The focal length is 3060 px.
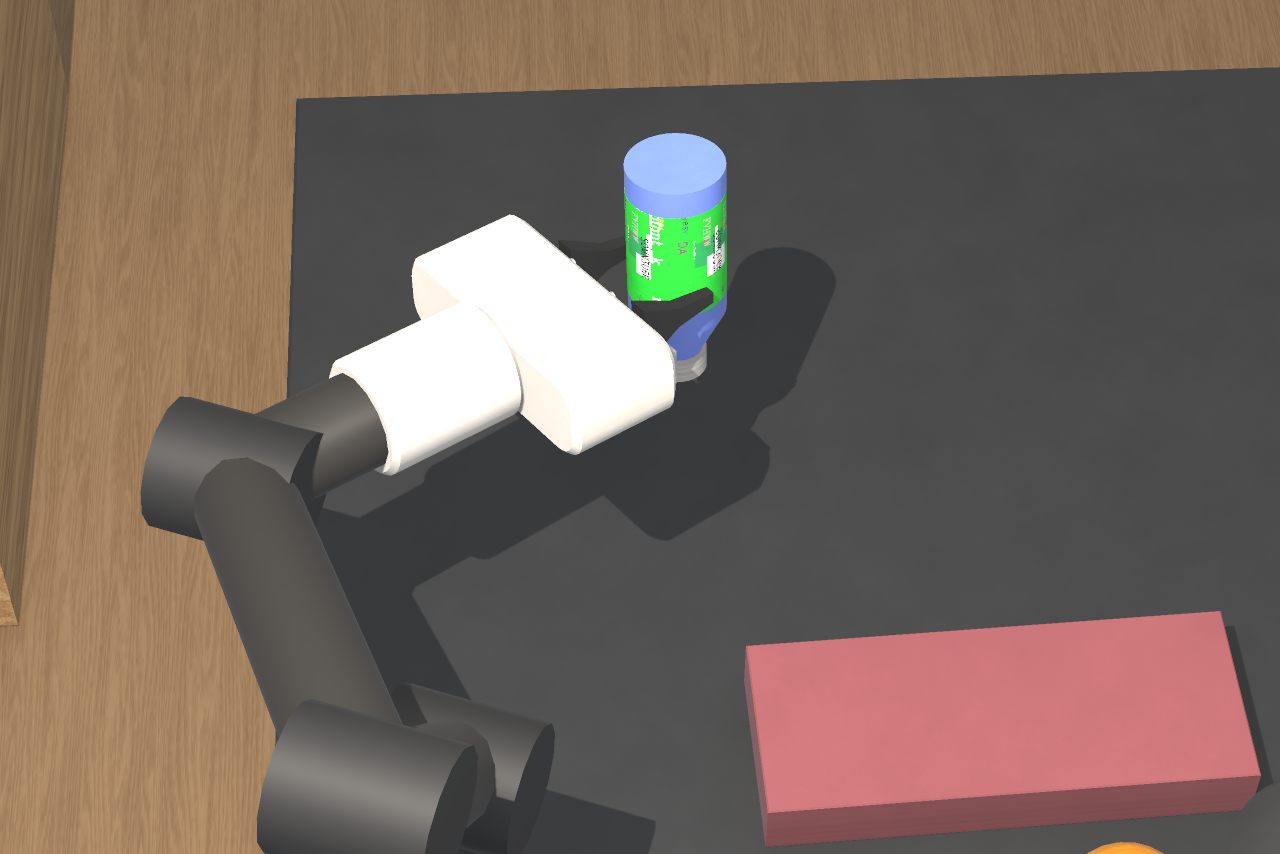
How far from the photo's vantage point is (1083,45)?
9.713 ft

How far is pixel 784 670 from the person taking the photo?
1.603m

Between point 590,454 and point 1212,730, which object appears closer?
point 1212,730

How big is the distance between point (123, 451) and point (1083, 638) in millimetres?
1251

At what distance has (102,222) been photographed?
9.255 feet

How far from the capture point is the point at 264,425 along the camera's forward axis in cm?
145.0

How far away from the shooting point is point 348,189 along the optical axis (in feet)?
6.093

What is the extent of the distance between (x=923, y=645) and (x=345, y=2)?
1.544 meters

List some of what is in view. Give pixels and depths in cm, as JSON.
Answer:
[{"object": "box", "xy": [997, 728], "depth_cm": 158.2}]

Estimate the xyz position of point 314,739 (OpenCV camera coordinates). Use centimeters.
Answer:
(-13.0, 12.5, 122.2)

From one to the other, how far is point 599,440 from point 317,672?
267 mm

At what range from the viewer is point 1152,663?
5.270 ft

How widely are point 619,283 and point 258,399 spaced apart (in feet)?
3.093

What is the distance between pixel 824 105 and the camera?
6.233 ft

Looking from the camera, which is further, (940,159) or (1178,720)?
(940,159)

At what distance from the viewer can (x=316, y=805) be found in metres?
1.213

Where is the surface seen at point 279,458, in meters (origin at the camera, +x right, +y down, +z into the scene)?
(-0.169, 0.015, 1.434)

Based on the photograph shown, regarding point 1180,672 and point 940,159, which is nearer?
point 1180,672
